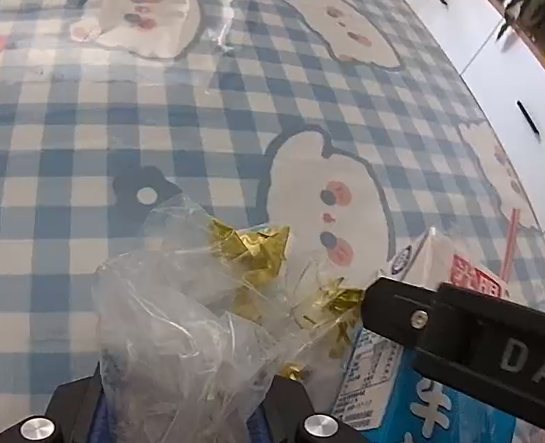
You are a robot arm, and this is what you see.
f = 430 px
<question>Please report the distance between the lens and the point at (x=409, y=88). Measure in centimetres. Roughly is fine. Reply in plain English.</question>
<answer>Measured from the camera, the point at (x=409, y=88) is 30 centimetres away.</answer>
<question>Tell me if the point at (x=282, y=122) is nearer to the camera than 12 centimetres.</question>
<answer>Nope</answer>
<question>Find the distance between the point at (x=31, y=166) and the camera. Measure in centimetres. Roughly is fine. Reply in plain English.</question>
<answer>In camera coordinates, the point at (x=31, y=166) has a depth of 16 centimetres.</answer>
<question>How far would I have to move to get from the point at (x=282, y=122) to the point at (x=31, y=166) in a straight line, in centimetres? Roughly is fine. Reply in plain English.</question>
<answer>The point at (x=282, y=122) and the point at (x=31, y=166) sit about 13 centimetres from each other.</answer>
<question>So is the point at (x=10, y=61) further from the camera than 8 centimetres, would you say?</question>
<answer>Yep</answer>
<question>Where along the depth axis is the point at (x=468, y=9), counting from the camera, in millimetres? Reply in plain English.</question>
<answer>The estimated depth of the point at (x=468, y=9) from the camera is 1199 millimetres.</answer>
